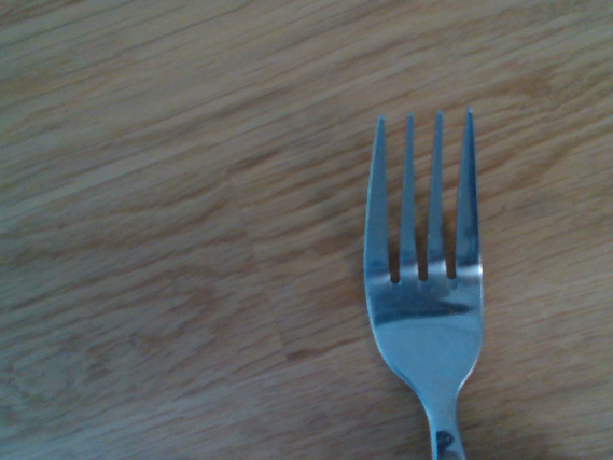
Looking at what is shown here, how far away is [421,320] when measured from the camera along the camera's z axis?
6.25 inches

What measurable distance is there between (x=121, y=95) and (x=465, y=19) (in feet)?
0.30

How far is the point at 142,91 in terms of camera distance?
0.550 ft

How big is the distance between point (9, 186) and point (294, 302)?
7.7 centimetres

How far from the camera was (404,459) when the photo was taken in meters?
0.16

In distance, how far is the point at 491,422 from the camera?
159 millimetres

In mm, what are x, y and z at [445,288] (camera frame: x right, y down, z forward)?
(34, 14, 160)

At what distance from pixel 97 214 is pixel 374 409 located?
83 mm

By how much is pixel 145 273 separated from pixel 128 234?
0.01 meters

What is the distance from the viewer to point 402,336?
0.16 metres

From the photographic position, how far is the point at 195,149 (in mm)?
166

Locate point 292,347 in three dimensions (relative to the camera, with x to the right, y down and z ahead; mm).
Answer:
(-3, 29, 160)

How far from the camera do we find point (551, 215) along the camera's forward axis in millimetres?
165

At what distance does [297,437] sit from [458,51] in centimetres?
10.5

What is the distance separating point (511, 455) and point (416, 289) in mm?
45

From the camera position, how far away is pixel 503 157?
16.7 centimetres

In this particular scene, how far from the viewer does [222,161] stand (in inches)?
6.53

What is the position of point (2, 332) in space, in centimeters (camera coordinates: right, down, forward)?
(-7.4, 2.5, 16.0)
